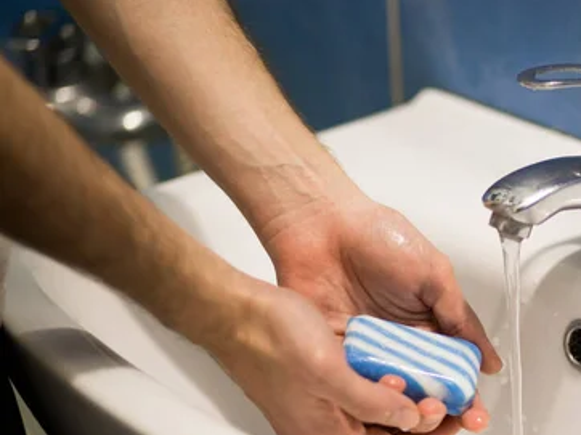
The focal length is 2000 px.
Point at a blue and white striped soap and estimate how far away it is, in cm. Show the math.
Location: (414, 360)
Edges: (345, 333), (477, 384)
Apparent span = sqrt((477 - 345)^2 + (384 - 333)^2) = 142 px
Actual span: about 8.5 cm
Distance = focal length * actual span / apparent span = 2000 * 8.5 / 142 = 119.7 cm
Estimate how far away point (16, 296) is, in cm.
126.8
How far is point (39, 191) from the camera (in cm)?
106.1
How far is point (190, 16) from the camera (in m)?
1.323
